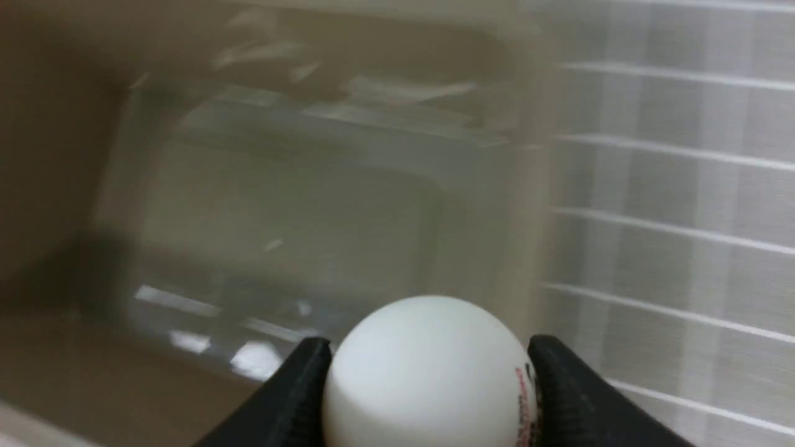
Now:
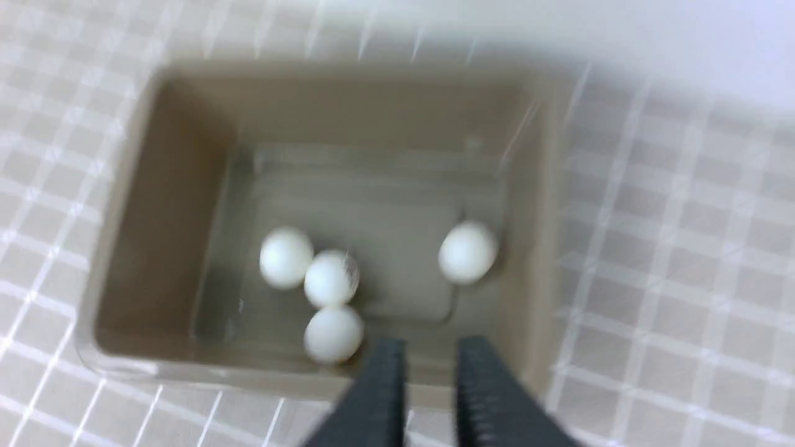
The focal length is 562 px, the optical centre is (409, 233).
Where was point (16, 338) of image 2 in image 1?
out of view
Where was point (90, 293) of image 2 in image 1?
out of view
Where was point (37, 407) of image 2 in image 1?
out of view
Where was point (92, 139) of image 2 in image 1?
out of view
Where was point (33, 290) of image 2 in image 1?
out of view
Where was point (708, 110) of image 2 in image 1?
out of view
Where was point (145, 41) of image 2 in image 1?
out of view
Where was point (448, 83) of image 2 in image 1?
out of view
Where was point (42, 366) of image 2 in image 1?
out of view
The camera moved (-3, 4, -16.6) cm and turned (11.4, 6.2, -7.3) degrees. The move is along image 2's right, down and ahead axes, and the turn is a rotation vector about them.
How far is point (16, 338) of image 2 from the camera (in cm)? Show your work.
Same point in image 1: out of view, so can't triangulate
Depth by eye ≈ 47.7 cm
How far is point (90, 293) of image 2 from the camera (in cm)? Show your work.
Same point in image 1: out of view, so can't triangulate
Depth by eye ≈ 37.5 cm
